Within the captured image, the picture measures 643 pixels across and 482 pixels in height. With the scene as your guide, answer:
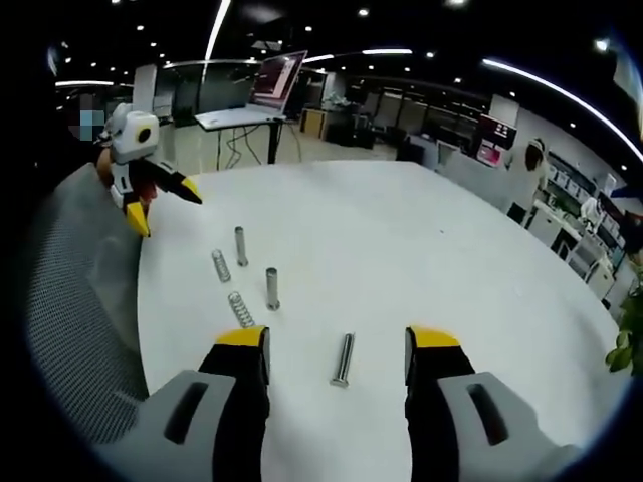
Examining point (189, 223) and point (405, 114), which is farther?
point (405, 114)

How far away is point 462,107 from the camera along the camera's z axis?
3433 mm

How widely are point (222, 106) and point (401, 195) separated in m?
5.647

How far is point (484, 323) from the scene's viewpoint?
24.8 cm

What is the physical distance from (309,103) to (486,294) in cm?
577.6

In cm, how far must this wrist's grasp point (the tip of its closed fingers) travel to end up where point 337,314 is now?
12.0

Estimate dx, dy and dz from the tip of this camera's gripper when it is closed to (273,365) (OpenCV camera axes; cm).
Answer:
(-5.9, 6.4, 5.2)

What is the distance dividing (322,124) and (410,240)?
5209mm

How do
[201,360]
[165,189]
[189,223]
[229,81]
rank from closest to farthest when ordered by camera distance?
[201,360] < [165,189] < [189,223] < [229,81]

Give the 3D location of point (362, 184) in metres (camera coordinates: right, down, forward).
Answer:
(0.099, -0.162, 0.624)

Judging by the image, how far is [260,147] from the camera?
10.644 ft

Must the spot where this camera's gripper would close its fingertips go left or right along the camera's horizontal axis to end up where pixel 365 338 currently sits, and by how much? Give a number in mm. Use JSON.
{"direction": "right", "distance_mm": 36}

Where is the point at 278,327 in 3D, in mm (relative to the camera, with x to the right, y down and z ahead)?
(-56, 99, 215)

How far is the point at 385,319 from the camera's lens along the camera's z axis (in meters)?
0.244

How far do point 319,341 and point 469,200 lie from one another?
88.7 centimetres

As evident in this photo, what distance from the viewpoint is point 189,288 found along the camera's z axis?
0.749ft

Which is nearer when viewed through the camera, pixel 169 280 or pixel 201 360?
pixel 201 360

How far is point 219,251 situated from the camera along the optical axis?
290 mm

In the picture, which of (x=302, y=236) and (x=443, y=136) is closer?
(x=302, y=236)

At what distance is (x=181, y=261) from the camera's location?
0.857 ft

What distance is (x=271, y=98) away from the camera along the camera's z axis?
0.615 m

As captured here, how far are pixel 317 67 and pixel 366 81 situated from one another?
1.449 metres

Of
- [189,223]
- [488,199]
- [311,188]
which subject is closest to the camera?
[189,223]

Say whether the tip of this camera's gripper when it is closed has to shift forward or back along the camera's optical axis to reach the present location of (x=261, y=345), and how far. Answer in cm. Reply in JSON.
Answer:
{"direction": "back", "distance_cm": 3.9}

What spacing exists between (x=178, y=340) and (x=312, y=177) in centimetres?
53.8

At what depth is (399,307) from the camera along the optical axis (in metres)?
0.264

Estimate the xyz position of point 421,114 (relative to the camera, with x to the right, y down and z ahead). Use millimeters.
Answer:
(2202, -2940, 4137)
